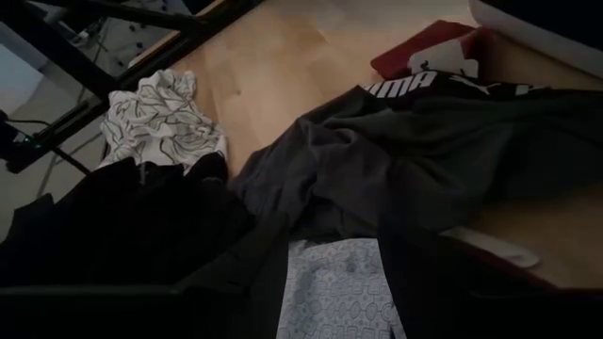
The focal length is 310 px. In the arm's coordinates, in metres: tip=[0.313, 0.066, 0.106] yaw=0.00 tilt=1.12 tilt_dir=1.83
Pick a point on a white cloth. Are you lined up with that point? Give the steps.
White cloth: at (157, 131)
Going straight down, the gripper lands at: (379, 277)
Gap right in the picture ~ -0.224 m
Gap up in the picture ~ 0.199 m
Picture right, in the arm's axes = (cos(yaw), sin(yaw)) = (cos(0.00), sin(0.00)) = (1.000, 0.000)
Picture up, in the arm's axes = (-sin(yaw), cos(yaw)) = (0.000, 1.000)
Move = gap right * picture right + gap up * picture up = -0.224 * (1.000, 0.000) + 0.199 * (0.000, 1.000) = (-0.224, 0.199) m
Goal = tip + move = (0.313, 0.066) + (-0.224, 0.199) = (0.089, 0.265) m
Length of the move = sqrt((-0.224)**2 + 0.199**2) = 0.300 m
Lined up (within 0.02 m)? 0.300 >= 0.02, so no
